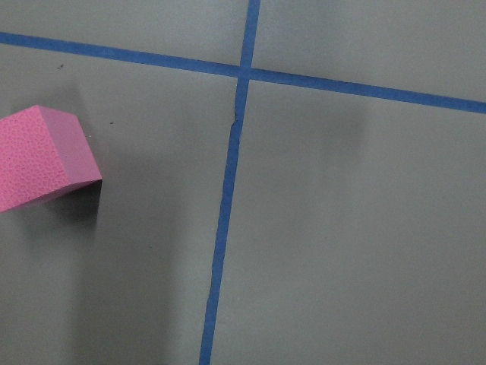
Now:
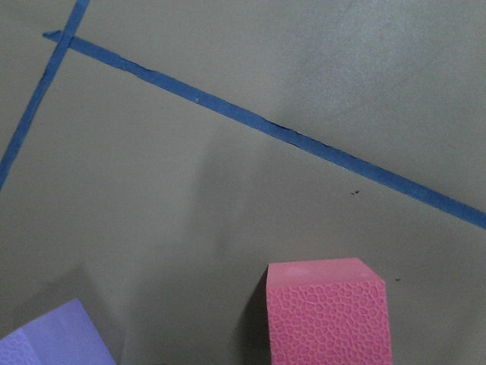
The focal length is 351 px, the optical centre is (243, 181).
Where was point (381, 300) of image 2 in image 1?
[42, 121]
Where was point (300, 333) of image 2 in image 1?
out of view
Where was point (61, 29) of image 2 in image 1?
out of view
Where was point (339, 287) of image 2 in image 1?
[11, 120]
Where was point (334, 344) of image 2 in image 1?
[19, 161]
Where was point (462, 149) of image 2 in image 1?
[129, 11]
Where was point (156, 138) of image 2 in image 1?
out of view
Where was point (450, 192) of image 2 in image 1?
[130, 46]
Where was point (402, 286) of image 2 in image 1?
[116, 126]
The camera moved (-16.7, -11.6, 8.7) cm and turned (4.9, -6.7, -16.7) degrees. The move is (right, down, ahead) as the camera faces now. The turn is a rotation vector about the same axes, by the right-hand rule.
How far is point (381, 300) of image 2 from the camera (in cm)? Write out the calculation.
Same point in image 1: (42, 121)
Lens distortion: small
Corrected for the turn = (42, 121) rotated by (-4.9, 6.7, 16.7) degrees = (115, 108)
Shift in x = 115 - 381 = -266 px
Pixels from centre = 115 - 243 = -128 px
Depth = (focal length * move right - pixels from centre * move ahead) / shift = (351 * (-16.7) - (-128) * 8.7) / (-266) = (-5861.7 - (-1113.6)) / (-266) = -4748.1 / (-266) = 17.9 cm
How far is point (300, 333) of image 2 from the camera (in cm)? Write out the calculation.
Same point in image 1: out of view, so can't triangulate
Estimated depth ~ 18.2 cm
